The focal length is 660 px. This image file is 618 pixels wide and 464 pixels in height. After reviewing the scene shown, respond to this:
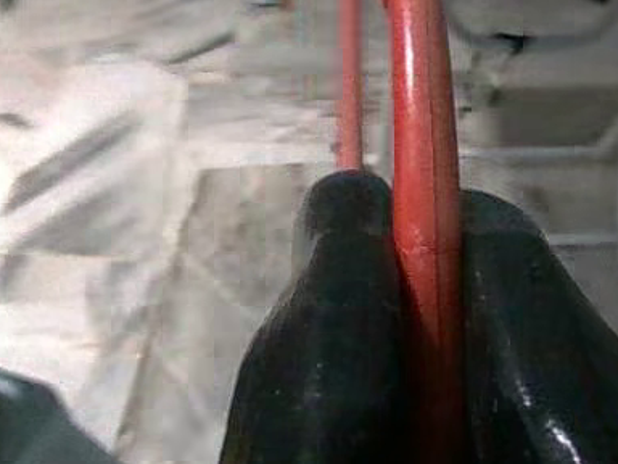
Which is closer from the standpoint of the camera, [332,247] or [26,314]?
[332,247]

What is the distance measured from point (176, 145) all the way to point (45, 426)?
822 mm

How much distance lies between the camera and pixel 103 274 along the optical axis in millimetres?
1157

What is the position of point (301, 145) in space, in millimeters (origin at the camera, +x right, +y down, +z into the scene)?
(-13, -183, 1380)

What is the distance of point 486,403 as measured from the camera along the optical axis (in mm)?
60

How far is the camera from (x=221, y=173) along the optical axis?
132.9cm

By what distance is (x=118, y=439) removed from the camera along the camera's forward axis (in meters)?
0.944

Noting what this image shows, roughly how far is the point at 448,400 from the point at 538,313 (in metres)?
0.014

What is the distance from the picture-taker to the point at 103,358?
1037mm

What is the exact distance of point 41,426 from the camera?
0.666 meters

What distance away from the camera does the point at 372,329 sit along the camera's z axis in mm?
62

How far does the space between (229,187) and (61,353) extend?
0.425 meters

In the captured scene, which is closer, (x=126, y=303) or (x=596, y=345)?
(x=596, y=345)

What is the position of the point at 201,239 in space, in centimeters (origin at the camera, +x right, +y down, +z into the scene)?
(-18.8, 1.1, 120.1)

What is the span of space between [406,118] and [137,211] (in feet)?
4.043

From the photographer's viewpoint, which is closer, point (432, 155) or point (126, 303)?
point (432, 155)

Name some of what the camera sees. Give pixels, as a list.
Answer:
- red hanger [417,111]

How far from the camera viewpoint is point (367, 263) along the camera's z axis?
2.70 inches
